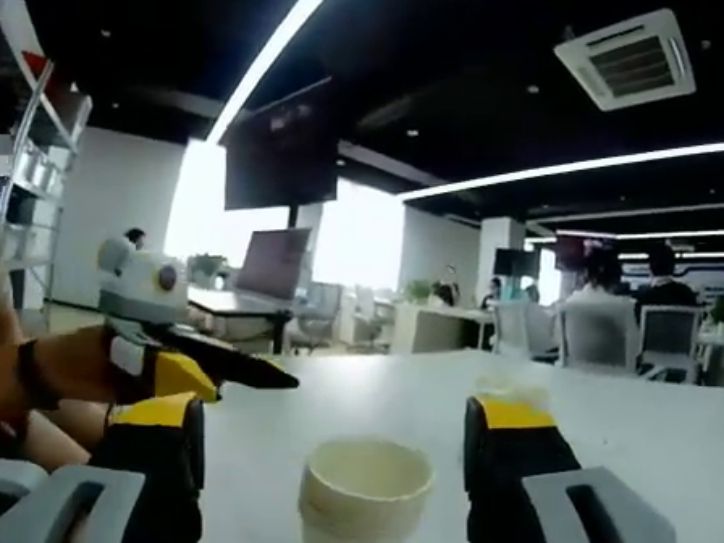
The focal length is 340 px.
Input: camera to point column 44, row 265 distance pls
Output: 233.9 centimeters
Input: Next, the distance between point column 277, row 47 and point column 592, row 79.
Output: 243.7 centimeters
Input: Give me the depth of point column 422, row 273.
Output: 646.4 centimeters
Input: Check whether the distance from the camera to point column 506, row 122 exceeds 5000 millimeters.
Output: no
